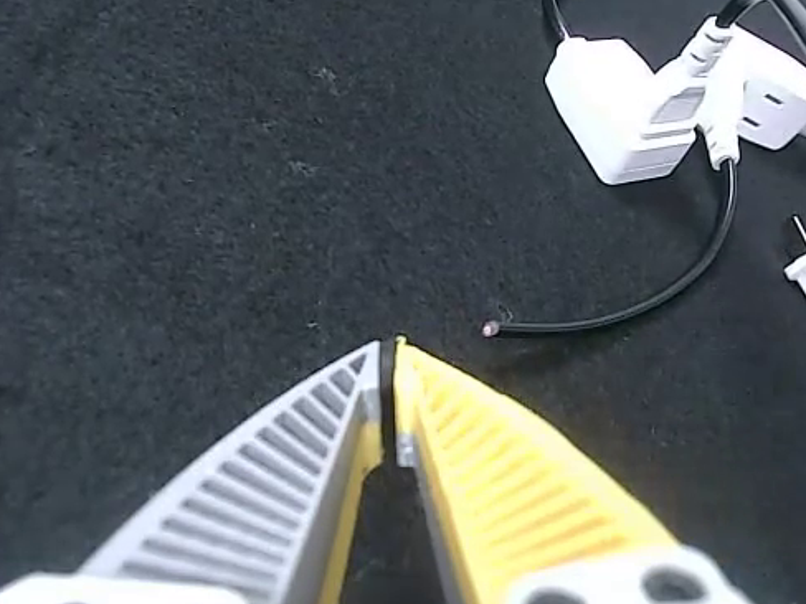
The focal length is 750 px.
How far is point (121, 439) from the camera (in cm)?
14.5
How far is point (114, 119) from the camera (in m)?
0.190
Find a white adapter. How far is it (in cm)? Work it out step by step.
Pixel: (630, 116)
Opposite edges: (637, 53), (654, 177)
Apparent size = √((654 - 637)² + (177 - 53)²) = 125 px
Physical size ≈ 4.1 cm
Depth = focal length · physical size / apparent size = 750 · 4.1 / 125 = 24.6 cm
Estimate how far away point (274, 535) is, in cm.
8.6
